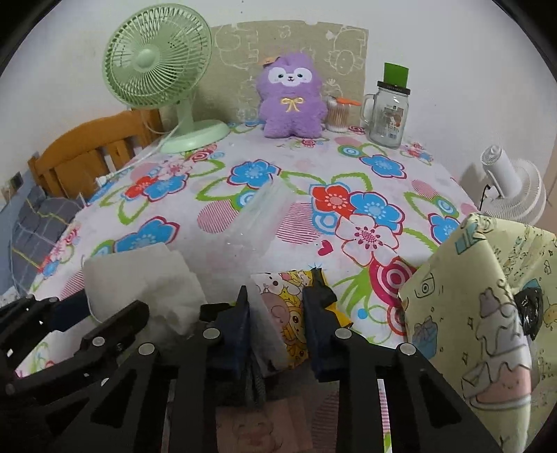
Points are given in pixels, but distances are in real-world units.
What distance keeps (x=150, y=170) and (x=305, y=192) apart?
0.287 m

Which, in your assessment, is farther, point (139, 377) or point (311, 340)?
point (311, 340)

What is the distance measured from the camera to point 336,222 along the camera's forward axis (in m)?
0.221

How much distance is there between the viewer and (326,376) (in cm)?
6.4

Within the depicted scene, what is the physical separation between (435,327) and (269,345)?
0.318ft

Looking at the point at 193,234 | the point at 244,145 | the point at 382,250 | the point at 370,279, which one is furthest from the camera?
the point at 244,145

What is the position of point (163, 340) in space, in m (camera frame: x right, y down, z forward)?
(-0.067, 0.060, 0.103)

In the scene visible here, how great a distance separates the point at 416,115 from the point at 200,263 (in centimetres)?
63.5

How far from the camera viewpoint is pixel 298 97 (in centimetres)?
35.2

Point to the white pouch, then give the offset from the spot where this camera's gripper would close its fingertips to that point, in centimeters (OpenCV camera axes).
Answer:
(139, 278), offset (-9.1, -1.0, -1.1)

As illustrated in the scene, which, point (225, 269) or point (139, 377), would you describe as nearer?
point (139, 377)

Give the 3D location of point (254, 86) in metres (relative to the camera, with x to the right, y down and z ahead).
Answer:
(-0.056, -0.380, 0.438)

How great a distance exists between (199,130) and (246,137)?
11.0 centimetres

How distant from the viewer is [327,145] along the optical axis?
1.220ft

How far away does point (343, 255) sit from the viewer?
19.1cm

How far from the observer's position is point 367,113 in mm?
439

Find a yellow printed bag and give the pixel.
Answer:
(487, 313)

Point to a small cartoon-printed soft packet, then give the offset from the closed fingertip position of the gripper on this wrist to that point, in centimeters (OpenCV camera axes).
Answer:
(285, 313), offset (0.4, 0.1, -2.7)

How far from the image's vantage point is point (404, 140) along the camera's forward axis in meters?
0.432

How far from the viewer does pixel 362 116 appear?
459 mm
